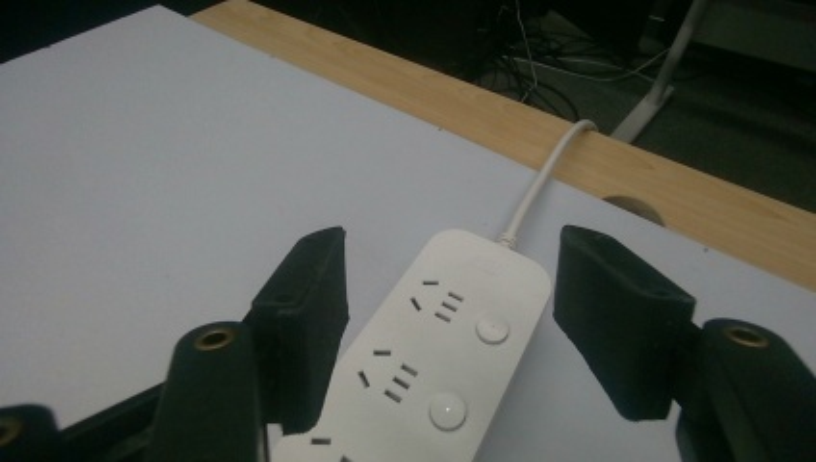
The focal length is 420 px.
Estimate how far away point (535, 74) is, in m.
1.601
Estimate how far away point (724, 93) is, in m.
1.543
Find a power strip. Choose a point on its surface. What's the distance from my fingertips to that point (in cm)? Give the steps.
Where the fingertips would meet: pixel (440, 255), depth ≈ 11.2 cm
Power strip: pixel (426, 366), depth ≈ 17.9 cm
Ahead = object depth - fingertip depth = 17.9 - 11.2 = 6.7 cm
Right of the fingertips ≈ -0.1 cm
Down from the fingertips ≈ 5.2 cm
Straight-line distance = √(ahead² + right² + down²) = √(6.7² + (-0.1)² + 5.2²) = 8.5 cm
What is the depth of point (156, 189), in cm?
29.4
